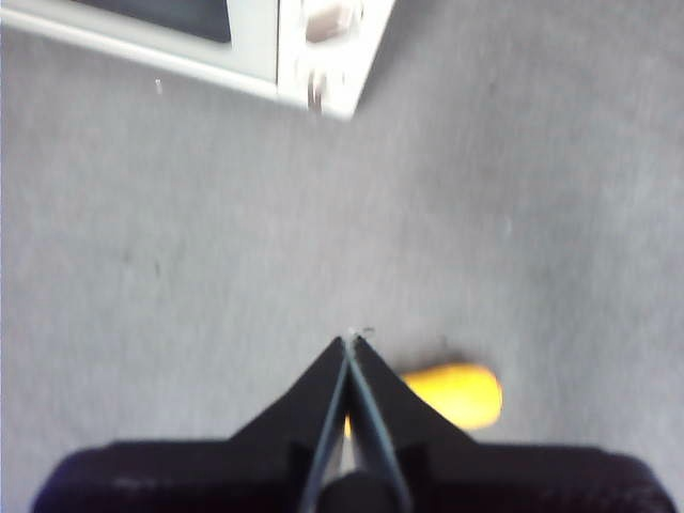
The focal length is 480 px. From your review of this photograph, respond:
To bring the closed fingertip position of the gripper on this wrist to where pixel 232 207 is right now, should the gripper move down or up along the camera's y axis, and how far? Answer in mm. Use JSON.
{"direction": "up", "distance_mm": 70}

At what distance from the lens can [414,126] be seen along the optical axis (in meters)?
0.45

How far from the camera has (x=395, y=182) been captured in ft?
1.44

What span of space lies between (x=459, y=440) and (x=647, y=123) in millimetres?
539

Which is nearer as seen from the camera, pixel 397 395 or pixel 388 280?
pixel 397 395

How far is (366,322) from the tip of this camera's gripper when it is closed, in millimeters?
294

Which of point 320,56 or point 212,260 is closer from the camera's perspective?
point 320,56

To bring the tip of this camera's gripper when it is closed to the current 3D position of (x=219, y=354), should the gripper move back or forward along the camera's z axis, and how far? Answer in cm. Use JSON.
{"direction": "forward", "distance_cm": 26.6}

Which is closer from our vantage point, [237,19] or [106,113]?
[237,19]

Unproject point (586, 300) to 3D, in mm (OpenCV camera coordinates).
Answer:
(222, 43, 456)

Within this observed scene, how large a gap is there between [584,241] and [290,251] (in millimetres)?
282

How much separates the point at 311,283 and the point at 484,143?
0.21 metres

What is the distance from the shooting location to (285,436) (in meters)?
0.08

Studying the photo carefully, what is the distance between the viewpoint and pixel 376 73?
1.485ft

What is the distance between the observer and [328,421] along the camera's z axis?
90mm

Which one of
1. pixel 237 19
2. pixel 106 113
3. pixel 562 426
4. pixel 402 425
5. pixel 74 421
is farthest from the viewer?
pixel 562 426

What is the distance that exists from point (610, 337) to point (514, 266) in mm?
114

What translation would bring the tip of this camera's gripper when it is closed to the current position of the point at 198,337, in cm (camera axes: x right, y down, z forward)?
(-12.3, 3.7, 26.5)

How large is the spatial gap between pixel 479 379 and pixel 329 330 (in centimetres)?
12.8

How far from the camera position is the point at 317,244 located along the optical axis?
0.42m

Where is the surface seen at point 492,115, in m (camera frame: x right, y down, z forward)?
(0.137, -0.135, 0.469)

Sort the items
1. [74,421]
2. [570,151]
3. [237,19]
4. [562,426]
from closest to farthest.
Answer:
[237,19]
[74,421]
[562,426]
[570,151]

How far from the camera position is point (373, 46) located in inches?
12.33

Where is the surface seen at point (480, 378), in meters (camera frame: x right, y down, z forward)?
(0.104, 0.100, 0.387)

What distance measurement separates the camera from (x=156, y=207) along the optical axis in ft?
1.30

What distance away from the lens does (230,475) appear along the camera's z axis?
53 millimetres

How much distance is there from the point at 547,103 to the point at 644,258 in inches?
7.09
